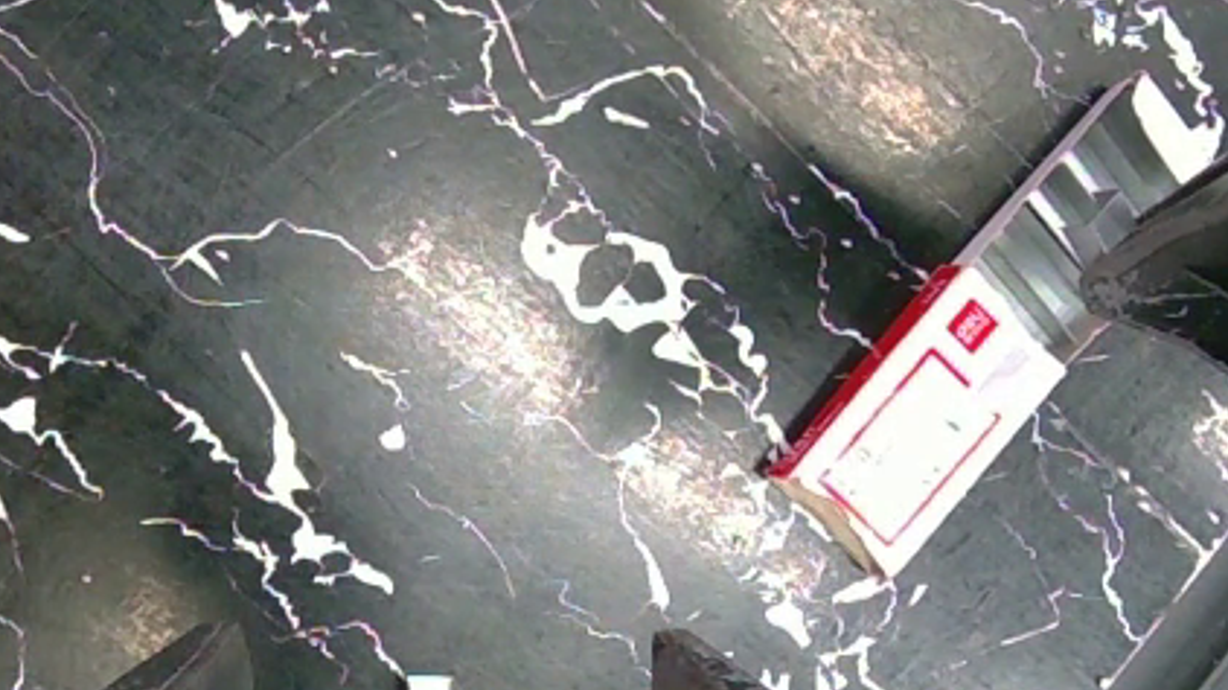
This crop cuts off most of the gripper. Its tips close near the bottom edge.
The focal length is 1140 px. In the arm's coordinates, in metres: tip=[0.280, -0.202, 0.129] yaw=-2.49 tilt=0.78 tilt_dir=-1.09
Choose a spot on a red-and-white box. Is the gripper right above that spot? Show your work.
Red-and-white box: at (961, 371)
Going straight down, the gripper lands at: (364, 542)
Offset right in the image ≈ 0.143 m
Offset up in the image ≈ 0.041 m
Image right, in the arm's axes = (cos(yaw), sin(yaw)) = (cos(-2.49), sin(-2.49)) = (-0.795, -0.606)
Image up, in the arm's axes = (-sin(yaw), cos(yaw)) = (0.606, -0.795)
Move = offset right × image right + offset up × image up = 0.143 × (-0.795, -0.606) + 0.041 × (0.606, -0.795) = (-0.089, -0.119) m
Target = tip + move = (0.280, -0.202) + (-0.089, -0.119) = (0.191, -0.321) m
Length of the move = √((-0.089)² + (-0.119)²) = 0.149 m
Lined up (within 0.02 m)? 0.149 ≥ 0.02, so no
